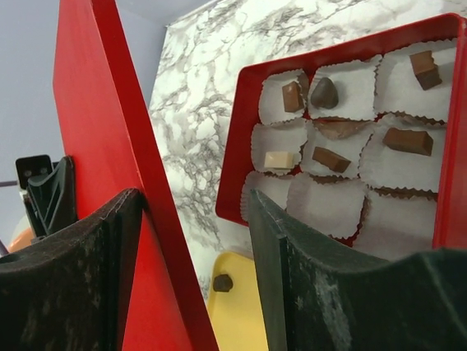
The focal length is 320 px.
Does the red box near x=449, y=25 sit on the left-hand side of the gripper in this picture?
nope
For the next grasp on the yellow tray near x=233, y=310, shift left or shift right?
right
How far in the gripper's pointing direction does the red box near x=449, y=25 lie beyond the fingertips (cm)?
15.6 cm
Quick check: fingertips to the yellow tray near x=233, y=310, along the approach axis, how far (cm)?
4.0 cm
